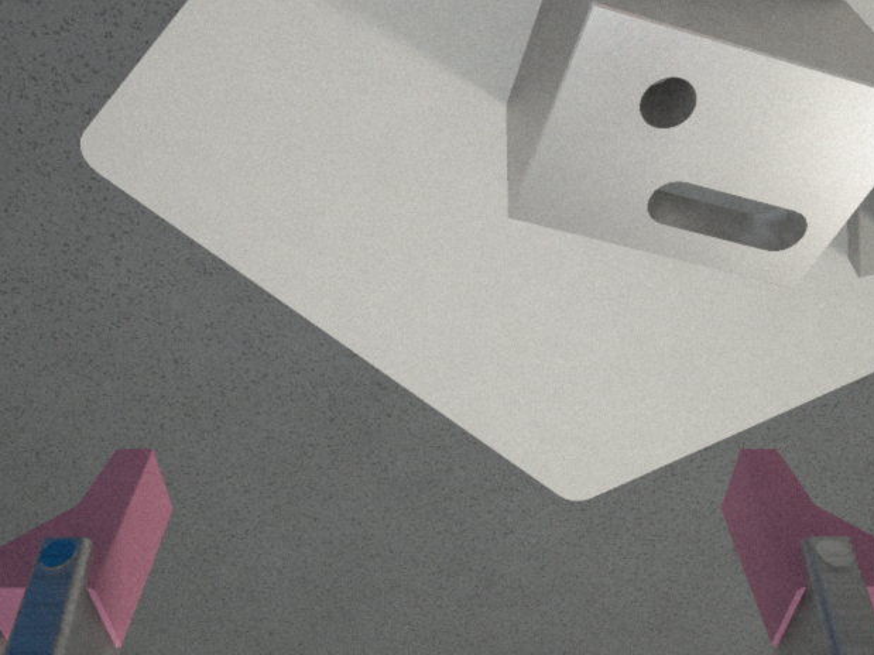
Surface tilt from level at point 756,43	89 degrees
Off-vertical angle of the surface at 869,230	90 degrees
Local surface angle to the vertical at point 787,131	90 degrees
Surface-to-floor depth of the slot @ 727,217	16 millimeters
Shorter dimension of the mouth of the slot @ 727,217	13 millimeters
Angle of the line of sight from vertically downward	44 degrees
